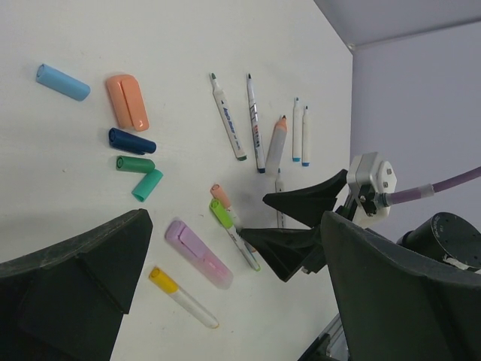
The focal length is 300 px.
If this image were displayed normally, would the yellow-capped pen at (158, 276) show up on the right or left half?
Left
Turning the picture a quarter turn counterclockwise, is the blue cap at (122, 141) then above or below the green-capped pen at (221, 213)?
Below
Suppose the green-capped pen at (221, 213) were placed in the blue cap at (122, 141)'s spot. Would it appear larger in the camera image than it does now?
Yes
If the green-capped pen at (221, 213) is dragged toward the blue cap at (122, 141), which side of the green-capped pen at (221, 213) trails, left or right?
Right
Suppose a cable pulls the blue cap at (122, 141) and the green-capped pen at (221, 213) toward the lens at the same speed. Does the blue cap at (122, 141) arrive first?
Yes
